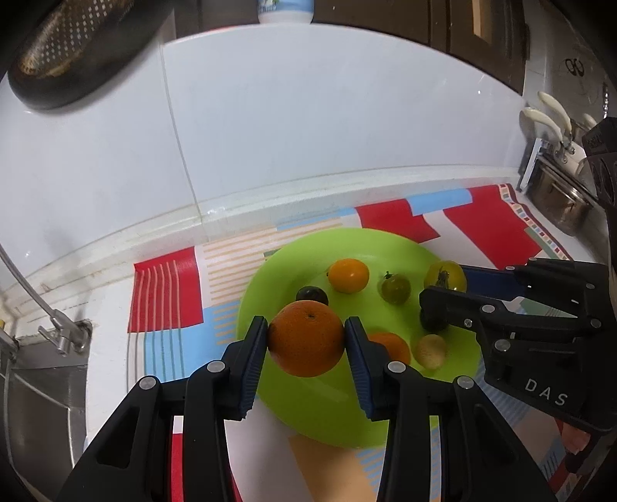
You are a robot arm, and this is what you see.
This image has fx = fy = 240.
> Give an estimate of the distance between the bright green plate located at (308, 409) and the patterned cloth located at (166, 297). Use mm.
182
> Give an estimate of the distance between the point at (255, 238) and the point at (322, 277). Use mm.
91
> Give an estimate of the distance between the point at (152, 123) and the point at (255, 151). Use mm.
115
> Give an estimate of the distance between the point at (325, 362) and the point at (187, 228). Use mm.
220
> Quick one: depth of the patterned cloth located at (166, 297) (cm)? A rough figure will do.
22
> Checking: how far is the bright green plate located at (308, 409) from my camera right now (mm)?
141
